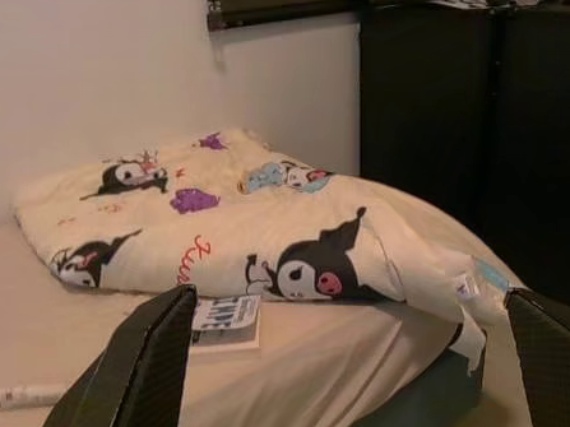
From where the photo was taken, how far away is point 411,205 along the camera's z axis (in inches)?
36.07

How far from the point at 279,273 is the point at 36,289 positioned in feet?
1.527

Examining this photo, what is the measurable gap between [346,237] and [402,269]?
0.334 ft

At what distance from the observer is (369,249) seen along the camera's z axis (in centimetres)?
76.9

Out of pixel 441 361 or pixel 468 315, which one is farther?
pixel 441 361

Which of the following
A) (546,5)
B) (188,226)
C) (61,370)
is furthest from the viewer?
(546,5)

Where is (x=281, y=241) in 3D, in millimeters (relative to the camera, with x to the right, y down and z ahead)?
(-5, 45, 813)

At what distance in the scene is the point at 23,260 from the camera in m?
1.044

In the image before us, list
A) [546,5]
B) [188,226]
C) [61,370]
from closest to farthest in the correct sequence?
1. [61,370]
2. [188,226]
3. [546,5]

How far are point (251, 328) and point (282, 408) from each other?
11.9cm

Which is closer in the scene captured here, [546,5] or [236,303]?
[236,303]

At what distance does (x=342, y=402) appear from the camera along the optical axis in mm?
758

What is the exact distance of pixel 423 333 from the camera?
2.735 ft

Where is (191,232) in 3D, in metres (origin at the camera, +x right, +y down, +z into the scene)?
(-0.154, 0.033, 0.865)

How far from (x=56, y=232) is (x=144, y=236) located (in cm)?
29.7

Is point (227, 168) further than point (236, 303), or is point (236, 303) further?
point (227, 168)

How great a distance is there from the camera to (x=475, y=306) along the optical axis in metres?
0.742

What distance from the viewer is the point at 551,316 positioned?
92mm

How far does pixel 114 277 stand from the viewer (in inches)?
34.69

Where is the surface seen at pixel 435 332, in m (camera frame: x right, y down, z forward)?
(0.256, 0.201, 0.855)

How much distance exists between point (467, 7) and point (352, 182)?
71.4 cm

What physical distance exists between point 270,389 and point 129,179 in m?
0.745

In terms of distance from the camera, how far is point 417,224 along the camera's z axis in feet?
2.633
